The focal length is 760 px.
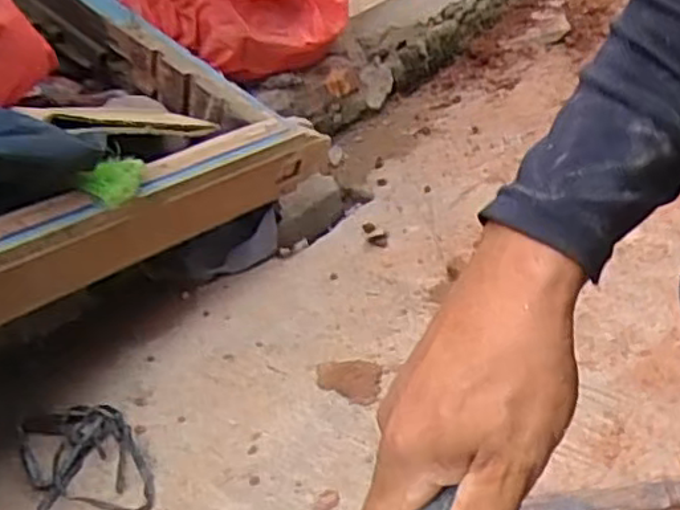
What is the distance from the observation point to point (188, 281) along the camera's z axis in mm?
1176

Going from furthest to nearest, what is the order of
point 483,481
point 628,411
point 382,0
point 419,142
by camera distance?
point 382,0
point 419,142
point 628,411
point 483,481

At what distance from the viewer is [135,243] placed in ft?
3.279

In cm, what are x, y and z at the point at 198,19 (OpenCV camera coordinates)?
(-22.5, -38.7, 134.9)

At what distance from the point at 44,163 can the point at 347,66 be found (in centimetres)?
81.1

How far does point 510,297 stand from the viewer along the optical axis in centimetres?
29.3

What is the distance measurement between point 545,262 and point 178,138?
0.835 meters

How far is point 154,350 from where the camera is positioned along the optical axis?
1.057 metres

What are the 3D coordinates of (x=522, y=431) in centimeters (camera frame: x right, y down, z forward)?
(7.1, 6.9, 28.3)

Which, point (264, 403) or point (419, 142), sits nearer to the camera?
point (264, 403)

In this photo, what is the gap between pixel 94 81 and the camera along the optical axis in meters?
1.346

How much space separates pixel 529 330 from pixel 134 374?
81.6 centimetres

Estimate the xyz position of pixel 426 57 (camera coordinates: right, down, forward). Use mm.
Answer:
(203, -448, 1755)

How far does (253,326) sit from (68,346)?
10.30 inches

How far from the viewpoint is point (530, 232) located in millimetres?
295

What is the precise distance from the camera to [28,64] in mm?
1066

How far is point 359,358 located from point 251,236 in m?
0.303

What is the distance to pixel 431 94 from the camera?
171.2cm

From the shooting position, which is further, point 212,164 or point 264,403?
point 212,164

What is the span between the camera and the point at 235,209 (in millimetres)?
1124

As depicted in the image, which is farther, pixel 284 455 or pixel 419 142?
pixel 419 142

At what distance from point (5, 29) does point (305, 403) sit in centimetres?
58.0

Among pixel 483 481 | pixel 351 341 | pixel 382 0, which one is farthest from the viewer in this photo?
pixel 382 0
